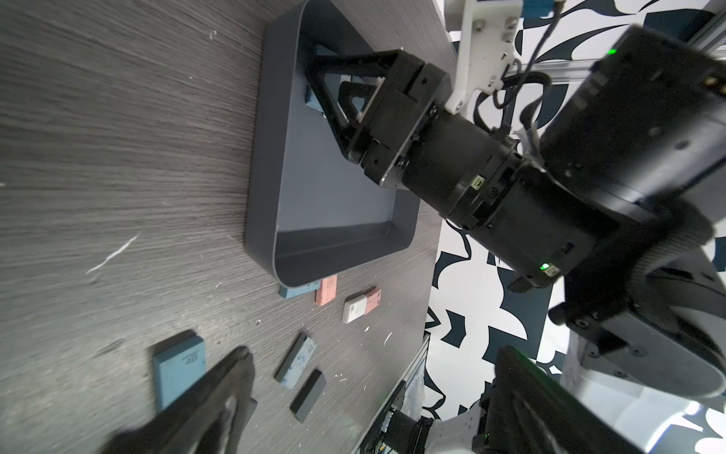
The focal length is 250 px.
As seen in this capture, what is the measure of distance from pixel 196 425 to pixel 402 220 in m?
0.347

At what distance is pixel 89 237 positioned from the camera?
0.118 m

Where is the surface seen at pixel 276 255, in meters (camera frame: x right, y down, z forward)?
(-0.078, 0.029, 0.213)

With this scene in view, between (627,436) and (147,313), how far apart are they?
0.322 metres

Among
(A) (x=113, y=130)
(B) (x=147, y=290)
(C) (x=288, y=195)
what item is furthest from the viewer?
(C) (x=288, y=195)

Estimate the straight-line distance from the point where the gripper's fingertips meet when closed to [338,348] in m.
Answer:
0.272

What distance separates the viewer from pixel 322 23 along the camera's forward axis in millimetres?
186

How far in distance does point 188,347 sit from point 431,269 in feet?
2.061

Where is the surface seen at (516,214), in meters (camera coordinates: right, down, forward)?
(0.074, -0.002, 0.128)

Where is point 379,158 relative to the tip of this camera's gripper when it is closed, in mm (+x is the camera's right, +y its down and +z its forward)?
(6, -82, 48)

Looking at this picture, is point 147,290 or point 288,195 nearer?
point 147,290

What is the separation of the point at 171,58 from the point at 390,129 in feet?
0.396

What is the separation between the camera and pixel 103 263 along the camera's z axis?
124 mm

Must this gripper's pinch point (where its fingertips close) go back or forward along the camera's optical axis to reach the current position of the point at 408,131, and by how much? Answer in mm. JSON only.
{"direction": "forward", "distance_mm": 40}

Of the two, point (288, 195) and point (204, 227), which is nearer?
point (204, 227)

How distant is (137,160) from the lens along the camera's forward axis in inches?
5.04

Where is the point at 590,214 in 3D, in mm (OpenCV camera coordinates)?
(105, -2, 120)

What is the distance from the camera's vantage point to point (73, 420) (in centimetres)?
12.5

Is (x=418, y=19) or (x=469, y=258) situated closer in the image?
(x=418, y=19)

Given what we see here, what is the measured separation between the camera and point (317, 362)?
301 millimetres

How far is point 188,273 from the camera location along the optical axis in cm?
15.9

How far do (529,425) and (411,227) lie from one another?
0.321m

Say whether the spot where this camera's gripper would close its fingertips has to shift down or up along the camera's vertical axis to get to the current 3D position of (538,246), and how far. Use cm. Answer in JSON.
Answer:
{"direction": "up", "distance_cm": 3.7}

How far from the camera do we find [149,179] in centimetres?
13.4

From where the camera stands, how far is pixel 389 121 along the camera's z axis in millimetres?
141

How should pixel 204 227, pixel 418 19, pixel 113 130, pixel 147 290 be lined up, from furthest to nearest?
pixel 418 19 → pixel 204 227 → pixel 147 290 → pixel 113 130

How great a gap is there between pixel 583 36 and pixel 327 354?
0.786 m
